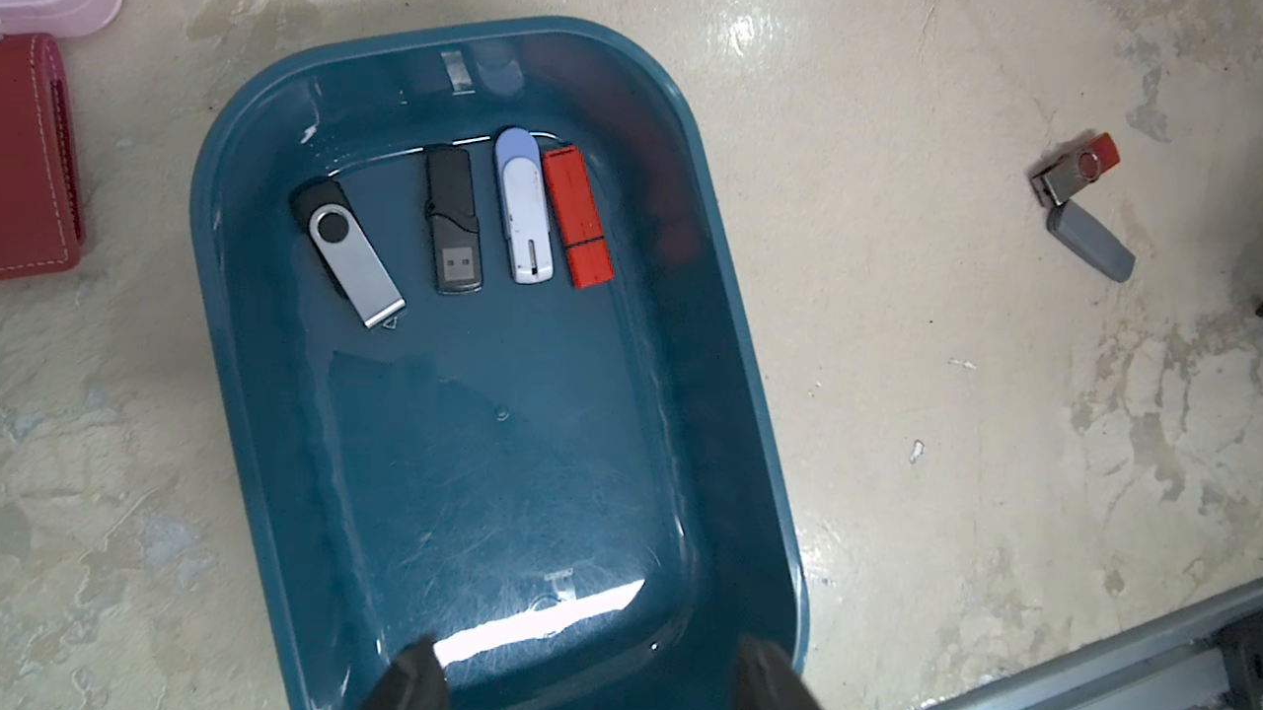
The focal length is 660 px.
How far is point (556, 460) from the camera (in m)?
0.272
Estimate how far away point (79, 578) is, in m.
0.229
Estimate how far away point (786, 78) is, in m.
0.321
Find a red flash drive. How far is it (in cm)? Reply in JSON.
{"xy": [562, 165], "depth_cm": 27.6}
